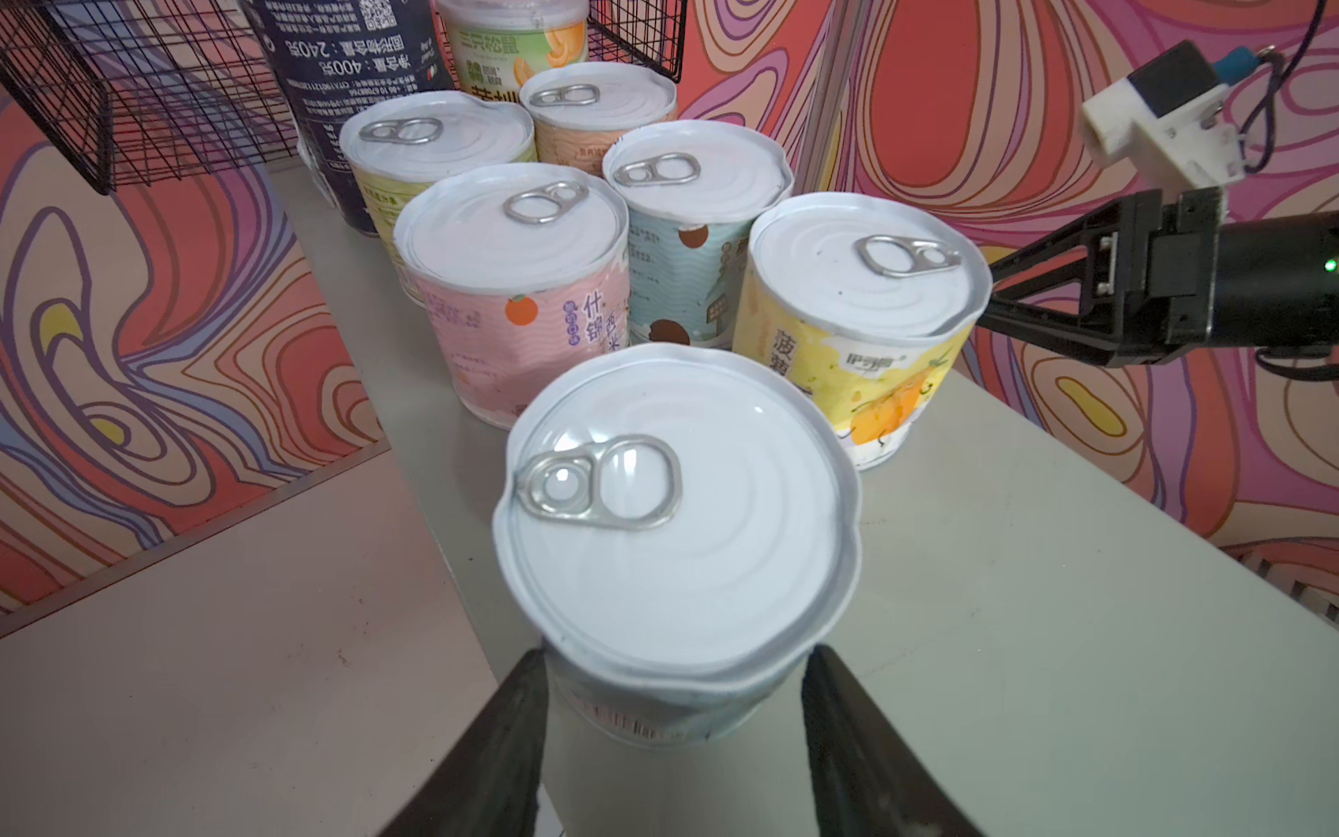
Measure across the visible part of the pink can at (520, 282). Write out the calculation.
Actual size ≈ 6.9 cm
Edge pixels: (432, 325), (627, 232)
Apparent size = √((627 - 432)² + (325 - 232)²) = 216 px
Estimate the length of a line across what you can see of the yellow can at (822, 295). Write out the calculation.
Actual size ≈ 7.2 cm
Edge pixels: (749, 248), (945, 374)
Apparent size = √((945 - 749)² + (374 - 248)²) = 233 px
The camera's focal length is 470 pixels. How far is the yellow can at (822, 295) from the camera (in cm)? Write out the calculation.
Distance = focal length · actual size / apparent size = 470 · 7.2 / 233 = 14.5 cm
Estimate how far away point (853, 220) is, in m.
0.168
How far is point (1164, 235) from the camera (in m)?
0.208
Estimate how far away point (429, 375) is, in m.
0.196
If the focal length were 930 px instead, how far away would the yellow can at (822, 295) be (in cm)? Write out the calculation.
Distance = focal length · actual size / apparent size = 930 · 7.2 / 233 = 28.7 cm
